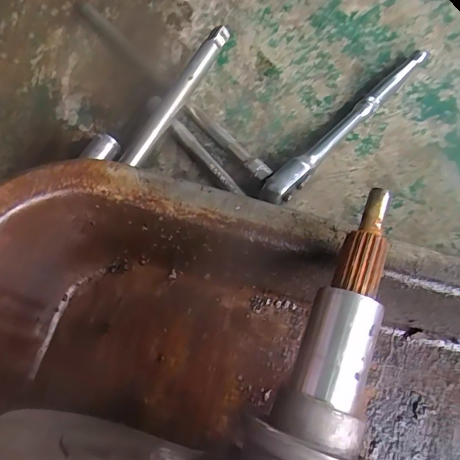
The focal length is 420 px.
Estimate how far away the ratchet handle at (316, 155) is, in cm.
32.8
